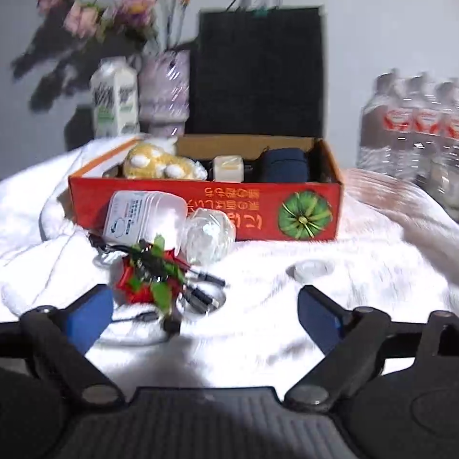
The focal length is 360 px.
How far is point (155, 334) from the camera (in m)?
0.252
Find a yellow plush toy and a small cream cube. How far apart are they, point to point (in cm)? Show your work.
Yellow plush toy: pixel (158, 160), depth: about 46.9 cm
Small cream cube: pixel (228, 167), depth: about 51.7 cm
Gap in the image plane: about 9.6 cm
Depth gap = 51.7 - 46.9 = 4.8 cm
Straight-line distance = sqrt(gap in the image plane^2 + depth gap^2) = sqrt(9.6^2 + 4.8^2) = 10.7 cm
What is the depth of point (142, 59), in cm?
68.2
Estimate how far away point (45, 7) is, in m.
0.624
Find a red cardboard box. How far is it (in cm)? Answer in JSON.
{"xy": [253, 208], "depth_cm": 37.1}
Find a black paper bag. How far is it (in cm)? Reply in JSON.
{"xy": [261, 71], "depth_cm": 60.7}
